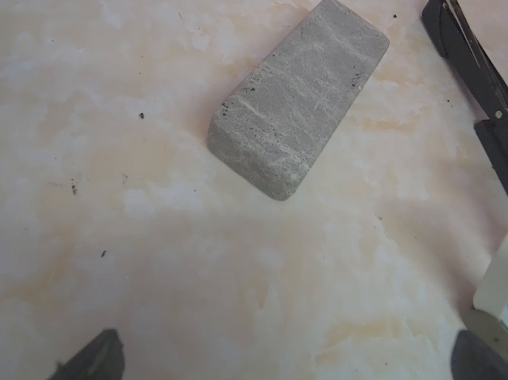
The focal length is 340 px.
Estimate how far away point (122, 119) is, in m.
0.221
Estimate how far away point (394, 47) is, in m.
0.332
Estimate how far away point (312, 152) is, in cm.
20.7
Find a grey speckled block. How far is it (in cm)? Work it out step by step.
Position in the image: (294, 99)
Edge pixels: (256, 68), (340, 122)
Size in pixels = √((340 − 256)² + (122 − 68)²) = 100 px
Actual size ≈ 6.4 cm
Distance = focal length × actual size ÷ size in pixels = 340 × 6.4 ÷ 100 = 21.8 cm
